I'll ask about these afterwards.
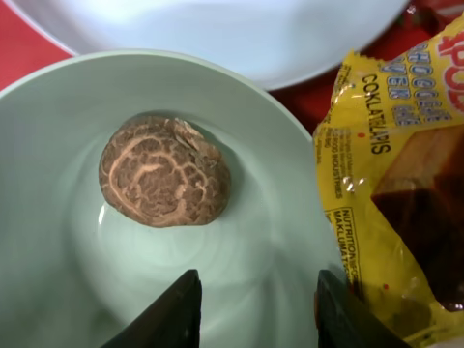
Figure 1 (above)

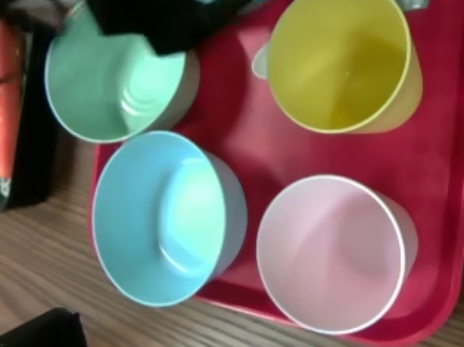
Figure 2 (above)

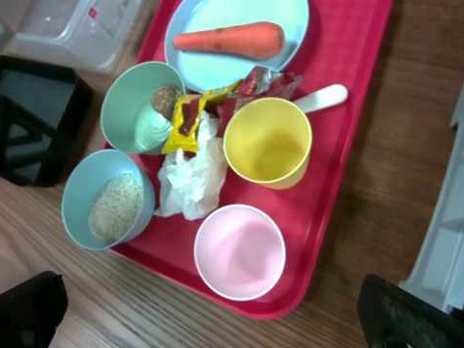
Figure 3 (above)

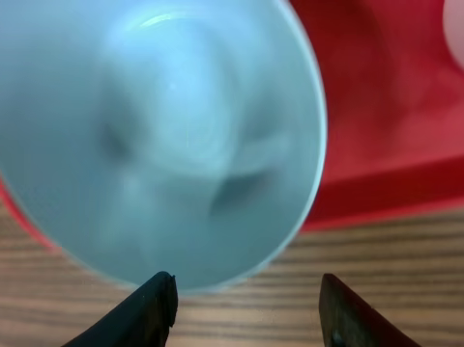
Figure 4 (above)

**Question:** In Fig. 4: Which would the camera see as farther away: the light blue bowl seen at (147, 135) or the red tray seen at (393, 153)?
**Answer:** the light blue bowl

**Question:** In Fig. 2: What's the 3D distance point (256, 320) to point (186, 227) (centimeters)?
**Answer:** about 9.1 centimetres

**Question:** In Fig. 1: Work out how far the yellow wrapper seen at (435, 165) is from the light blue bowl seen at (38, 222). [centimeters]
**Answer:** about 12.9 centimetres

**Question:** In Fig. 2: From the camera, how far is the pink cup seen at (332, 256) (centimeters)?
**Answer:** about 29.5 centimetres

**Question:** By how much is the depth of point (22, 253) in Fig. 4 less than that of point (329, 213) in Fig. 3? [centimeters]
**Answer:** 10.0 centimetres

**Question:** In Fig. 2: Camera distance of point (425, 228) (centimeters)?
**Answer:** about 27.9 centimetres

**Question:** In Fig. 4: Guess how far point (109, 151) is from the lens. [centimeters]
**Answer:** about 15.0 centimetres

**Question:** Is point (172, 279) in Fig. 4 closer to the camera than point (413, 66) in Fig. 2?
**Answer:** yes

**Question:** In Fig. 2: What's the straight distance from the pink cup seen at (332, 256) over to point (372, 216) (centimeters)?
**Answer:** about 3.5 centimetres

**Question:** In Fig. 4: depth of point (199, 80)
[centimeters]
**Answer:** about 13.7 centimetres

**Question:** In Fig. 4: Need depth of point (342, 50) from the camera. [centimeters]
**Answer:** about 12.0 centimetres

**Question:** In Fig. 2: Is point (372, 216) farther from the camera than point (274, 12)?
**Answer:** no

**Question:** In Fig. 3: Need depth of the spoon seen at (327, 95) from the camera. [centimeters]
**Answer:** about 34.1 centimetres

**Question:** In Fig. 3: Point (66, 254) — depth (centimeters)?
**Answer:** about 41.1 centimetres

